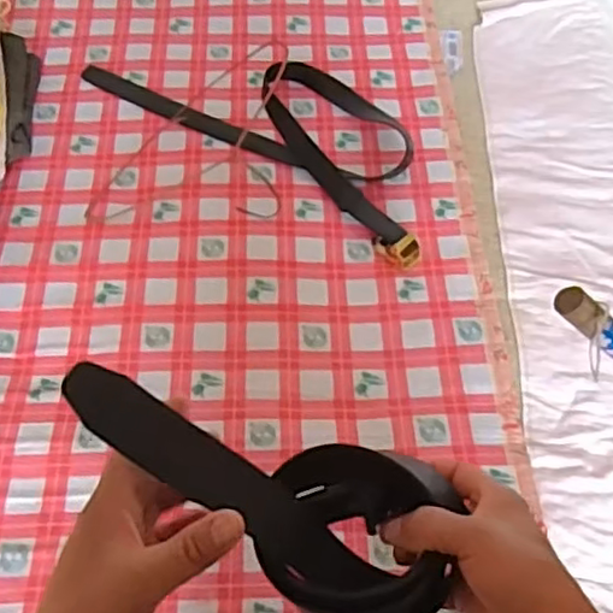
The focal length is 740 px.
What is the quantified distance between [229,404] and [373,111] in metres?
0.51

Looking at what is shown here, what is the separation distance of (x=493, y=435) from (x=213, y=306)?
1.234 feet

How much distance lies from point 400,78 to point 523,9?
280mm

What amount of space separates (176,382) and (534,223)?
533 mm

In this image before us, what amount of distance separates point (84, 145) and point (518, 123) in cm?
65.6

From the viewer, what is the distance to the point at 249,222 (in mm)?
1007

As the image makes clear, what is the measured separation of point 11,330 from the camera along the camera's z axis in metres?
0.94

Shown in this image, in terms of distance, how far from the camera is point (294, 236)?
1005 millimetres

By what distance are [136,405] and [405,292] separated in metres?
0.63

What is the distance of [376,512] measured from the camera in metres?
0.42

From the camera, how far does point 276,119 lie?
1.08 m

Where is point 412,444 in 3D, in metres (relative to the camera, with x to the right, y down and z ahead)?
(0.122, 0.159, 0.860)

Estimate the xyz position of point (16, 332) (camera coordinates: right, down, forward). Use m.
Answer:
(-0.373, 0.033, 0.946)

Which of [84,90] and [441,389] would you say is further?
[84,90]

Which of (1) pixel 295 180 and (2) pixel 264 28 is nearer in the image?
(1) pixel 295 180

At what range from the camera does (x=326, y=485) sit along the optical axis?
0.42 metres

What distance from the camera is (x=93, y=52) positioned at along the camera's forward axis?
46.40 inches

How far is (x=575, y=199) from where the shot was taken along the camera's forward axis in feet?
3.41

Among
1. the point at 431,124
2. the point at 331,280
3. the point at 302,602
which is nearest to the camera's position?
the point at 302,602

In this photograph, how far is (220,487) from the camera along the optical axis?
0.40 metres

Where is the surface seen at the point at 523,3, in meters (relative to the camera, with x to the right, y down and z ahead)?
(0.376, -0.527, 1.254)

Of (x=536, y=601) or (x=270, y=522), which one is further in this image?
(x=270, y=522)

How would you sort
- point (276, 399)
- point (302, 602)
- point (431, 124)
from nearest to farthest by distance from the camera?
point (302, 602), point (276, 399), point (431, 124)
